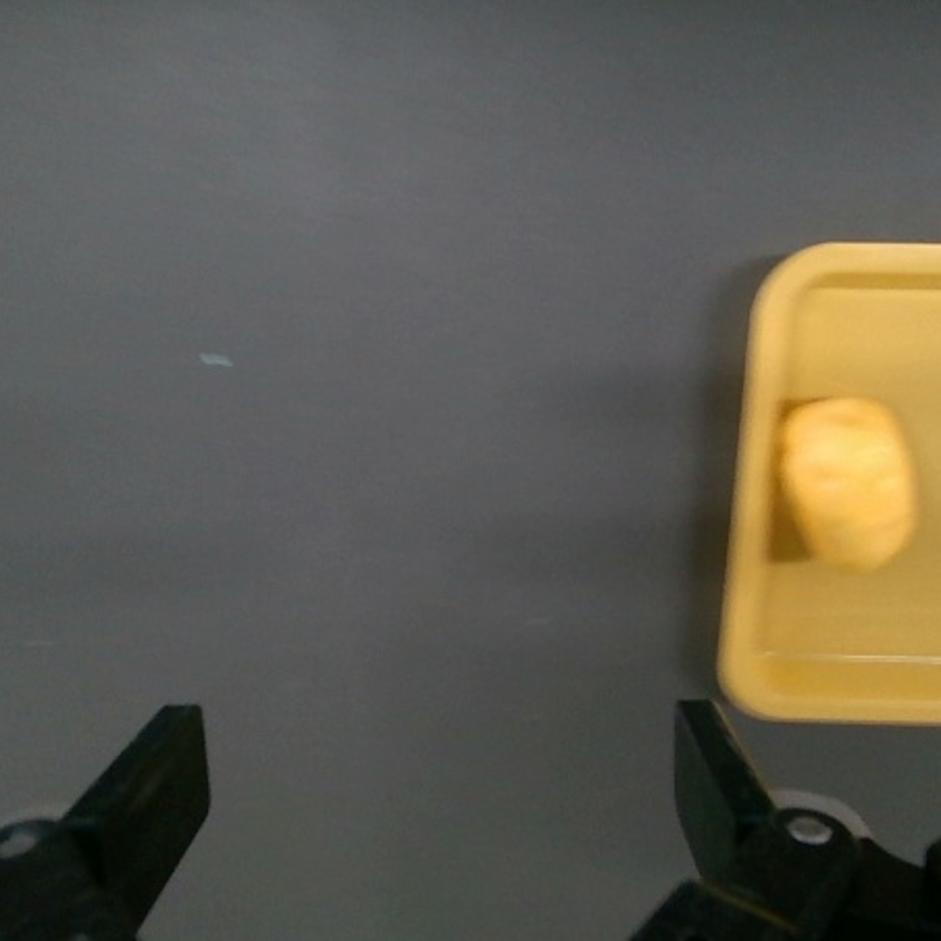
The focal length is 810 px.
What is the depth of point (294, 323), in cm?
42.9
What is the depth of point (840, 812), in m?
0.495
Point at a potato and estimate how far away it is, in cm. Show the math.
Pixel: (846, 461)
Edges: (836, 397), (861, 571)
Size in pixels = sqrt((861 - 836)^2 + (571 - 397)^2) = 176 px
Physical size: about 8.6 cm
Depth = focal length * physical size / size in pixels = 810 * 8.6 / 176 = 39.6 cm
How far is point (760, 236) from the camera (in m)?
0.405
